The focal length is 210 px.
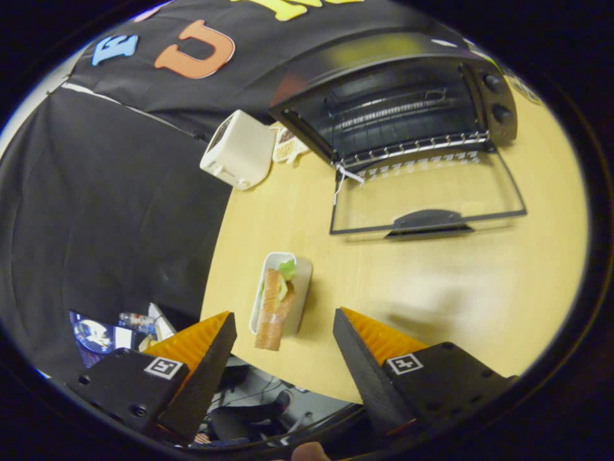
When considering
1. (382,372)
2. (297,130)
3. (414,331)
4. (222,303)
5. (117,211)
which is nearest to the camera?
(382,372)

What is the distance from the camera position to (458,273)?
188 millimetres

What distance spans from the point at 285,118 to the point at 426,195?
224mm

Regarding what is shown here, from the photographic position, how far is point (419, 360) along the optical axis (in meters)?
0.062

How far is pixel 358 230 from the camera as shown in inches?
10.57

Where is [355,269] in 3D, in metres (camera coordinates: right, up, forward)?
(0.067, -0.061, 0.273)

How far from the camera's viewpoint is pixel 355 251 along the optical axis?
28.7 cm

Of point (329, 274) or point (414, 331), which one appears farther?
point (329, 274)

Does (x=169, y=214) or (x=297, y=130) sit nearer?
(x=297, y=130)

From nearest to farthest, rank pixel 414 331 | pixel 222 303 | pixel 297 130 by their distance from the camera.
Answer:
pixel 414 331, pixel 297 130, pixel 222 303

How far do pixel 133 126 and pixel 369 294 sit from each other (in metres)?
1.107

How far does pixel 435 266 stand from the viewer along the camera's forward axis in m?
0.211

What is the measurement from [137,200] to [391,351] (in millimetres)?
969

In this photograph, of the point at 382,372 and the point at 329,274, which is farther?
the point at 329,274

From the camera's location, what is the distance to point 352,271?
0.900 ft

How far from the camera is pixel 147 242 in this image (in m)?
0.692

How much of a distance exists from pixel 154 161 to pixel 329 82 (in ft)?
2.846

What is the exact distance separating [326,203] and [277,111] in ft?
0.637

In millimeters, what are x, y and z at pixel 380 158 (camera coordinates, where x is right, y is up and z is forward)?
(113, 124, 281)

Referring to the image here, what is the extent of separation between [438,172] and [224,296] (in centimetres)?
49.7

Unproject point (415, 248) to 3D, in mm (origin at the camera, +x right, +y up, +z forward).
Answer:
(140, -25, 237)

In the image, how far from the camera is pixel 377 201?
292 mm

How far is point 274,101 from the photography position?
0.714 ft
